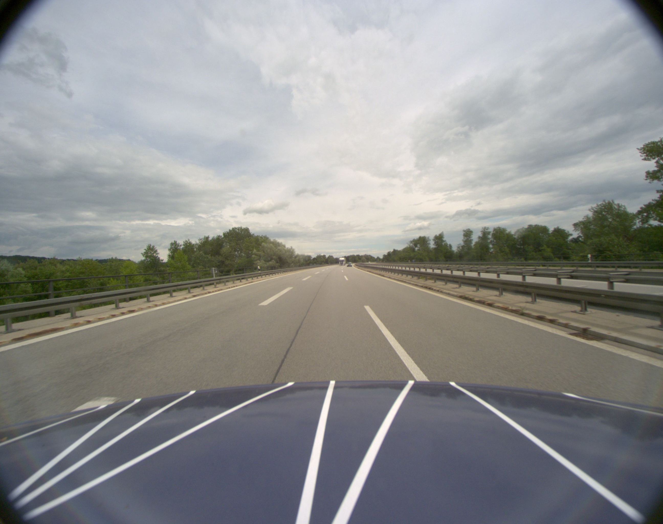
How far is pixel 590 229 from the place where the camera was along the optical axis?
4008cm

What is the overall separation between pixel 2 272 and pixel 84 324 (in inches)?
1432

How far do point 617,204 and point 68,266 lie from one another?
110286 millimetres

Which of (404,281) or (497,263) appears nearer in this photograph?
(404,281)

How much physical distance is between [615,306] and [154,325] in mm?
10671

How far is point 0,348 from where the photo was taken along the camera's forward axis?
471cm

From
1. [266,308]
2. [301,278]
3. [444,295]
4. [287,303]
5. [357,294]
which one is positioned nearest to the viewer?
[266,308]

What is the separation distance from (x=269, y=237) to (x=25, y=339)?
232 ft

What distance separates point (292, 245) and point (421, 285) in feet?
163

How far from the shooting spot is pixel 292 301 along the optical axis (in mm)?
9912

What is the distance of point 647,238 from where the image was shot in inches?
1356

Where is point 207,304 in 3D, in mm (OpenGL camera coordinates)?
(-5194, -1652, -9666)

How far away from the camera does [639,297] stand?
7.19 metres

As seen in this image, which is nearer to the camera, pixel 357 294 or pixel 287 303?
pixel 287 303

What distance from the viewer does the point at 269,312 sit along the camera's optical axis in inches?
311

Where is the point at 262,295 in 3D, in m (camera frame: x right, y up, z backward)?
(-3.55, -1.59, -11.83)

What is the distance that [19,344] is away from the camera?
4948mm

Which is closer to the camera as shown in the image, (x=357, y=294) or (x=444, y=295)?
(x=444, y=295)

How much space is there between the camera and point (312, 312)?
7.78 m

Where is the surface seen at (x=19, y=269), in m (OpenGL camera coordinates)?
(-37.81, -0.63, -28.09)

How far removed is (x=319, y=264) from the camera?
77250mm

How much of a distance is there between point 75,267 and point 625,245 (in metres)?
100

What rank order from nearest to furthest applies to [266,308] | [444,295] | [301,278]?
[266,308] → [444,295] → [301,278]
